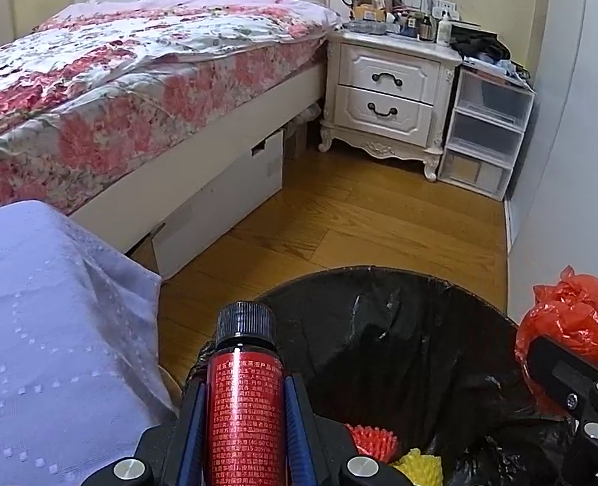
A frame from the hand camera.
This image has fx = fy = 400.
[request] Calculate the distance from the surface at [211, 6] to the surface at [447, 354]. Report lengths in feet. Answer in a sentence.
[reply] The distance of the surface at [211, 6] from the surface at [447, 354] is about 5.3 feet.
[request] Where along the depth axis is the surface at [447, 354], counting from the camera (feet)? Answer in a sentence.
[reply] Relative to the camera, the surface at [447, 354] sits at a depth of 1.0 feet.
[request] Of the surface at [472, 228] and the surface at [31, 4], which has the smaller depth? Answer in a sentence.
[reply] Of the surface at [31, 4] and the surface at [472, 228], the one nearer the lens is the surface at [472, 228].
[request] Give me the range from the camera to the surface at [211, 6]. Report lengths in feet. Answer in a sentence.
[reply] The camera is separated from the surface at [211, 6] by 4.7 feet.
